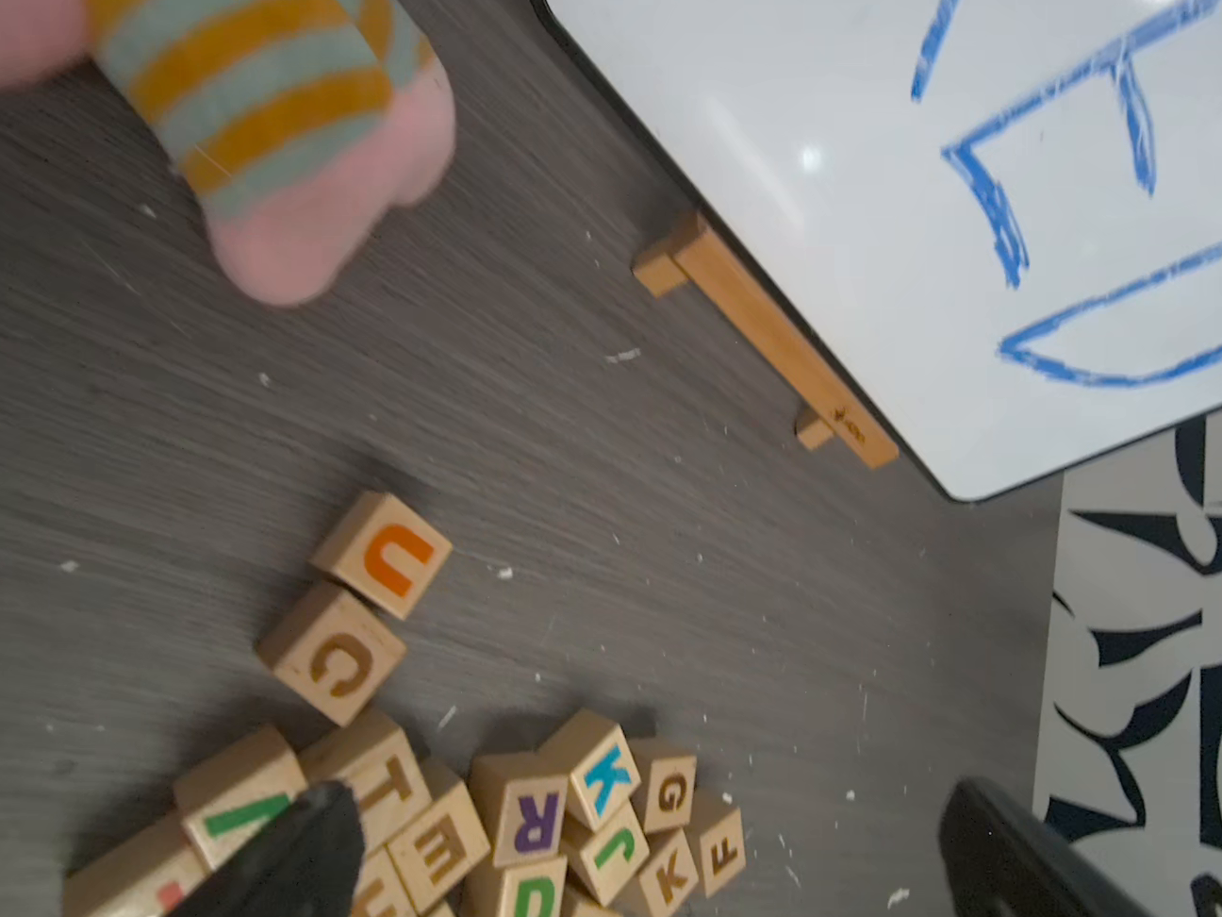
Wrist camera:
(1) If a tool must reach the pink plush toy @ (280, 73) from the side not facing the wooden easel @ (695, 258), is that left or right, from the camera's view?
Solution: left
(2) If the wooden easel @ (695, 258) were knocked directly away from the pink plush toy @ (280, 73), would it slide toward the right or left edge of the picture?
Solution: right
(3) To focus on the wooden easel @ (695, 258) instead of the pink plush toy @ (280, 73), should a photographer set the lens farther or nearer?
Solution: farther
(4) To drag the block @ (381, 553) toward the centre of the photo, which way should it be pulled, right or left?
Solution: right
